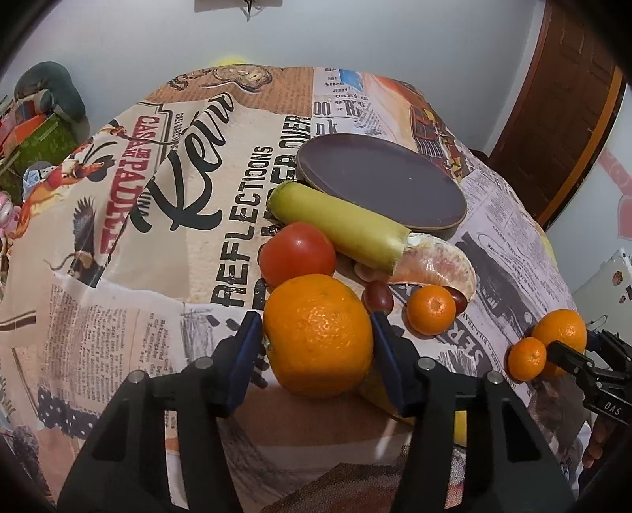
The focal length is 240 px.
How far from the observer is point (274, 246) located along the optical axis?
14.7cm

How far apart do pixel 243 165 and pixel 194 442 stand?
257 millimetres

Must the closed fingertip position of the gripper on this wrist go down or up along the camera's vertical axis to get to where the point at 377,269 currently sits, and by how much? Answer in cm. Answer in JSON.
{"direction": "up", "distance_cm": 2.4}

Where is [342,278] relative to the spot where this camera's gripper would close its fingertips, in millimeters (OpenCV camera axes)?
(19, -17, 46)

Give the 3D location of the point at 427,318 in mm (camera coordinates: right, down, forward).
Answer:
(71, 41, 140)

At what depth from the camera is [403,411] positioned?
0.201 ft

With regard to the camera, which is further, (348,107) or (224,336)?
(348,107)

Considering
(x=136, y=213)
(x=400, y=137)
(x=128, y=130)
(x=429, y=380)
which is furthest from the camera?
(x=400, y=137)

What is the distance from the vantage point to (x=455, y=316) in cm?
15.9

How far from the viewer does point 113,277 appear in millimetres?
129

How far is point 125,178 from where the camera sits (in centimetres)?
18.9

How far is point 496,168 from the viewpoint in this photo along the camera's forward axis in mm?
1636

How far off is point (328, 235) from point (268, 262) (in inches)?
1.76

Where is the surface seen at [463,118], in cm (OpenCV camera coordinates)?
(115.3, -106.4, 142.5)

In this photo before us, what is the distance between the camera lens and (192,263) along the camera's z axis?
0.17 meters

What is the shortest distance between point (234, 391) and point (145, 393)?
0.102ft

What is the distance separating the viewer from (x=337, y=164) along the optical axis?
264 mm

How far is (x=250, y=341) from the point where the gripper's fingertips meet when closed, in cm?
4.7

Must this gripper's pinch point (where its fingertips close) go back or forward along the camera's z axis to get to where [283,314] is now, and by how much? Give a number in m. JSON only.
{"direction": "back", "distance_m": 0.028}

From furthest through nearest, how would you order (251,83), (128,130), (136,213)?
(251,83) → (128,130) → (136,213)

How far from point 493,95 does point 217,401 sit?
2.29 meters

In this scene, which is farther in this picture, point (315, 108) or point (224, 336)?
point (315, 108)

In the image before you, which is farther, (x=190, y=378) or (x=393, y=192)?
(x=393, y=192)

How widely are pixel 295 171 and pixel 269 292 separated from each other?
143 mm

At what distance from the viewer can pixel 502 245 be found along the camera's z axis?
0.23m

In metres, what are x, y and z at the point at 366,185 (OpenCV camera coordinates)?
(0.054, -0.074, 0.250)

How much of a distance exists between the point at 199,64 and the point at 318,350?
4.411ft
